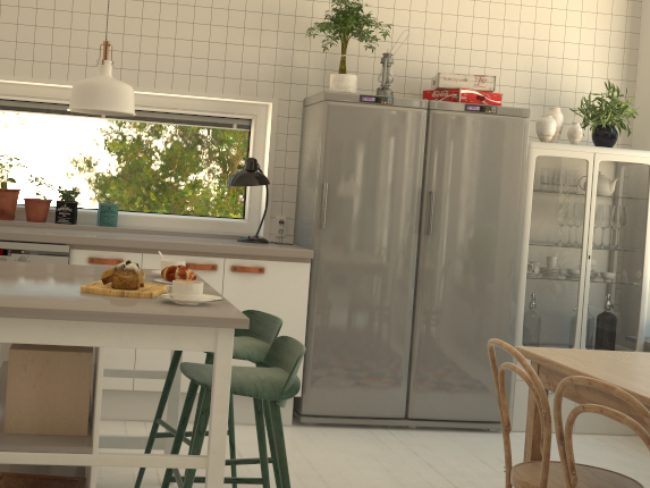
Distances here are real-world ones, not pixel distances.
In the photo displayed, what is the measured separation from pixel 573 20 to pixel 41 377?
14.2 feet

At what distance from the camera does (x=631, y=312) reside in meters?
5.78

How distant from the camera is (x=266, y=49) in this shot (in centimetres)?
565

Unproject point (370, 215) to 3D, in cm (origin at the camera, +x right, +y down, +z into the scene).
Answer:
(24, -15, 532)

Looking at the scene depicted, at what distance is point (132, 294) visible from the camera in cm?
306

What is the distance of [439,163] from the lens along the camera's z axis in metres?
5.39

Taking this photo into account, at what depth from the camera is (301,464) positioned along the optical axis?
459cm

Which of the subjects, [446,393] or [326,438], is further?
[446,393]

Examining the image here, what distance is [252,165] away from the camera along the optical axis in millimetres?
5469

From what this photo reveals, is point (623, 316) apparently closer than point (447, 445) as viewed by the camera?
No

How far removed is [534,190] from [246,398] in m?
1.93

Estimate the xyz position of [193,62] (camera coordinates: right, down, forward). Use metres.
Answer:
(-0.74, -1.01, 5.56)

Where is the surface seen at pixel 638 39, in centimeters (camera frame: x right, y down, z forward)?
(188, -123, 618)

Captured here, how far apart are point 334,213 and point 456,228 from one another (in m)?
0.67

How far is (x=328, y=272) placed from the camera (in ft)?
17.3

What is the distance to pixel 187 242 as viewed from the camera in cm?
508

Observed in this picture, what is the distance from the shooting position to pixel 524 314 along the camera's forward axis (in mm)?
5630

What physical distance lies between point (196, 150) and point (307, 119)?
2.28ft

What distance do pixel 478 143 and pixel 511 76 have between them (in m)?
0.78

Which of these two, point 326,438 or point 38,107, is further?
point 38,107

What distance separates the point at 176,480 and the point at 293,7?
332 centimetres
